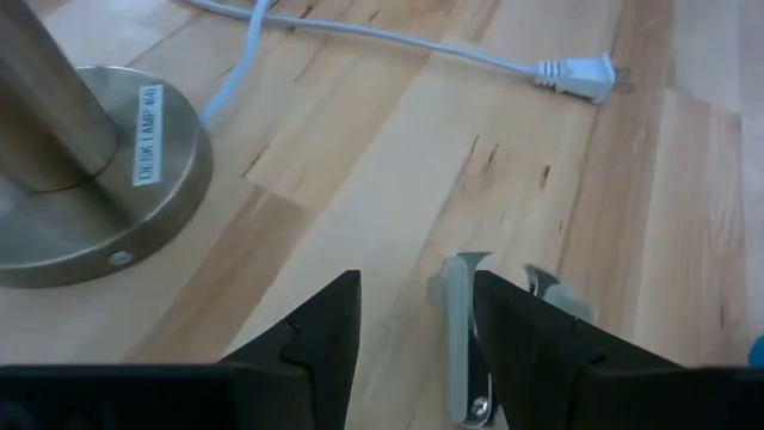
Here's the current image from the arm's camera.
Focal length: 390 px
Question: sideways + vertical offset from gripper axis to the white plug
Answer: Right by 94 mm, up by 57 mm.

Question: Tell me whether the jaws would still fall short of the white plug once pushed 80 mm along their axis.
Answer: Yes.

